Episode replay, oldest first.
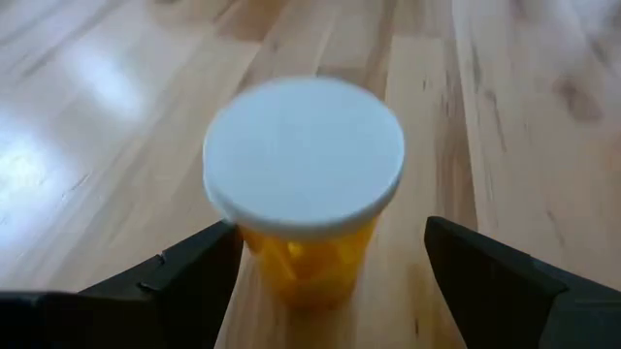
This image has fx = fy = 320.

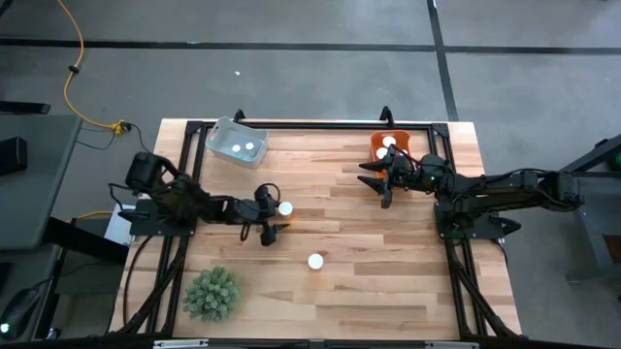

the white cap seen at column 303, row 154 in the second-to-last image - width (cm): 4.2
